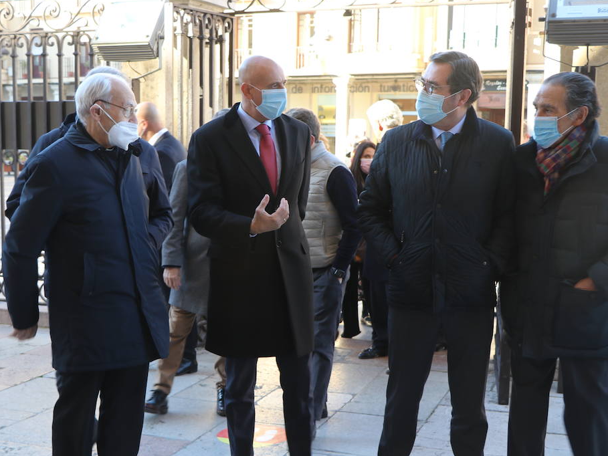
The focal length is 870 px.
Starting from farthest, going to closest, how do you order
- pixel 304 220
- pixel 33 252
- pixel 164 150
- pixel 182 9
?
pixel 182 9, pixel 164 150, pixel 304 220, pixel 33 252

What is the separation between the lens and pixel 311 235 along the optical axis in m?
4.77

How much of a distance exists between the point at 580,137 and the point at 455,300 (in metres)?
0.81

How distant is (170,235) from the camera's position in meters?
4.64

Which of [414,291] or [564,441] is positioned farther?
[564,441]

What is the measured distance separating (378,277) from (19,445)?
9.76ft

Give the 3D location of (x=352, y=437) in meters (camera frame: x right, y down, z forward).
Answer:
(0.27, 1.17, 4.81)

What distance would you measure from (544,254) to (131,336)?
5.56 ft

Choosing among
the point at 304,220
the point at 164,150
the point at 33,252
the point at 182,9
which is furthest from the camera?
the point at 182,9

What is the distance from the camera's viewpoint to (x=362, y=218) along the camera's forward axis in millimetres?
3880

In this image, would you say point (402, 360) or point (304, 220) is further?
point (304, 220)

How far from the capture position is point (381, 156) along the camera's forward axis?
3831 millimetres

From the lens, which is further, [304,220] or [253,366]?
[304,220]

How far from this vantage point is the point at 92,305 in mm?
3410

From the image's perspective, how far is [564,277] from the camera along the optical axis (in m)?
3.52

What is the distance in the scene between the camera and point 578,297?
3.50m

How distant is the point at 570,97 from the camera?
3.53 metres

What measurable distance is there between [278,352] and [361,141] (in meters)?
3.50

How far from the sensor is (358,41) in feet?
97.3

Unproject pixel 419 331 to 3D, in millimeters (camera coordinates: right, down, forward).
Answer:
(490, 442, 3709)

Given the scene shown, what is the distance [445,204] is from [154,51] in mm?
3827

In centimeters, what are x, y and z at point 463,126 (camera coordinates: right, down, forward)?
(67, -43, 370)

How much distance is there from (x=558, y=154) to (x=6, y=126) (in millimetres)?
5431
